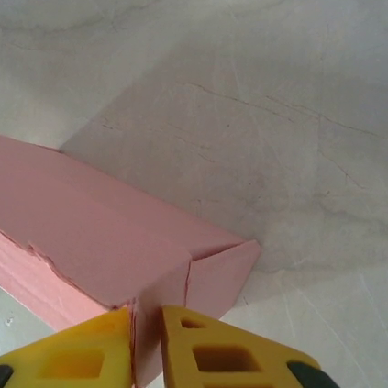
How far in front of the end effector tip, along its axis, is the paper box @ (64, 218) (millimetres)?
Estimated 31 millimetres.
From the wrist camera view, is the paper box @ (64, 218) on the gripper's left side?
yes
